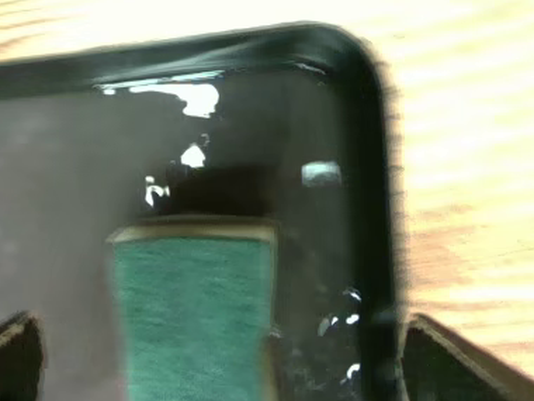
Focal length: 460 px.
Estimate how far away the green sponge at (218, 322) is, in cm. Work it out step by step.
Real size: about 5.1 cm
Opposite edges: (122, 322), (270, 322)
Size in the image = 270 - 122 = 148 px
Distance = focal length * real size / size in the image = 460 * 5.1 / 148 = 15.9 cm
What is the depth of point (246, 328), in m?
0.156
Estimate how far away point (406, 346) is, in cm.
9.3
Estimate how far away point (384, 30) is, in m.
0.170
